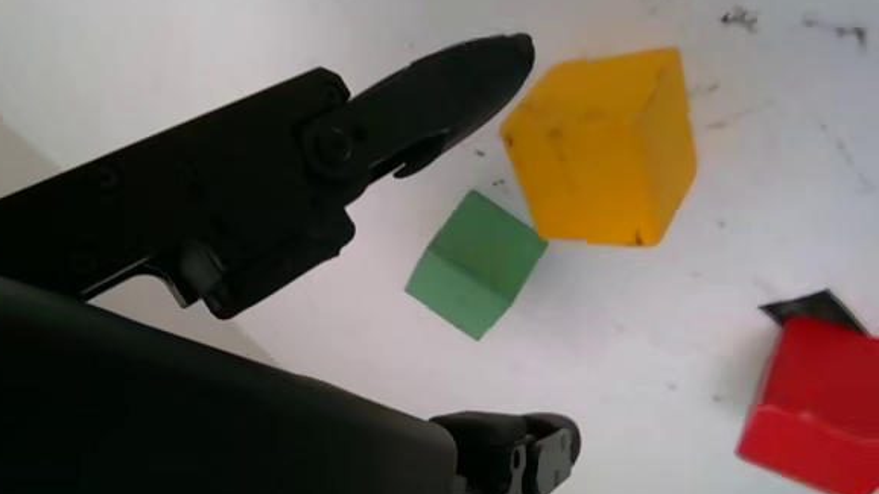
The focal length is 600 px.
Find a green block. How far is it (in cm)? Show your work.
Pixel: (476, 265)
Endpoints: (441, 315), (512, 215)
Size in pixels = √((512 − 441)² + (315 − 215)²) = 123 px
Real size ≈ 6.3 cm
Depth = focal length × real size / size in pixels = 600 × 6.3 / 123 = 30.7 cm
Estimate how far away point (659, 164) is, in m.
0.187
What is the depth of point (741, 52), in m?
0.189
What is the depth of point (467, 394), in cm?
48.9
